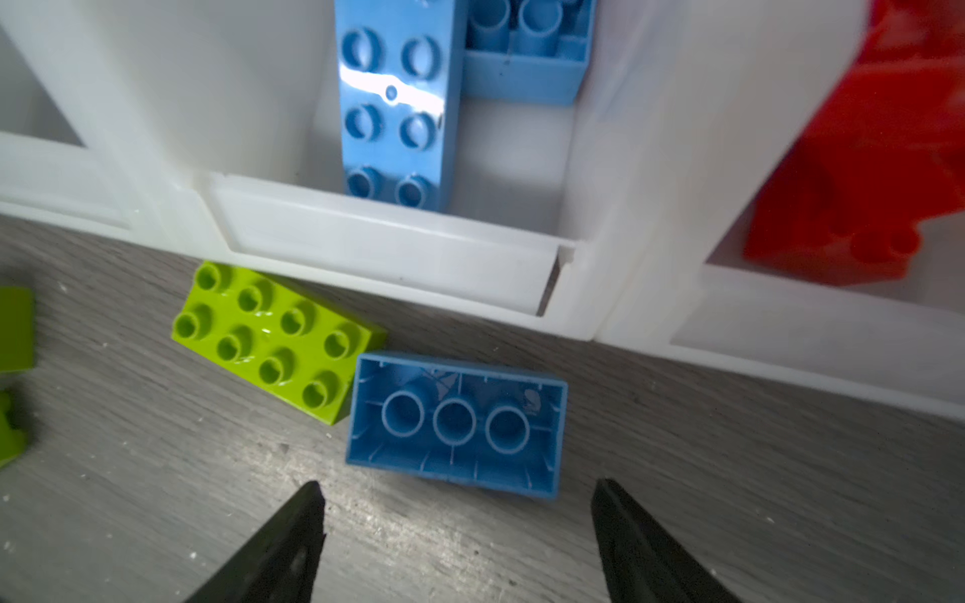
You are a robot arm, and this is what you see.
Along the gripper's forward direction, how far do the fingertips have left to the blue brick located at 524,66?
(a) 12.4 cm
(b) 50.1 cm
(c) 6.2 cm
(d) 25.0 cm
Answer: c
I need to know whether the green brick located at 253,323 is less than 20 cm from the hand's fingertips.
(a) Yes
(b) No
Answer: a
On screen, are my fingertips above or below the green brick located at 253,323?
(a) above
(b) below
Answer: b
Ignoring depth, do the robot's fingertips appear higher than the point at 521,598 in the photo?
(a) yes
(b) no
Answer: a
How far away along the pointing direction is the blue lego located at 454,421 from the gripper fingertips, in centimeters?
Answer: 1.8 cm
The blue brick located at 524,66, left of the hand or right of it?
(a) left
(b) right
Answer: b
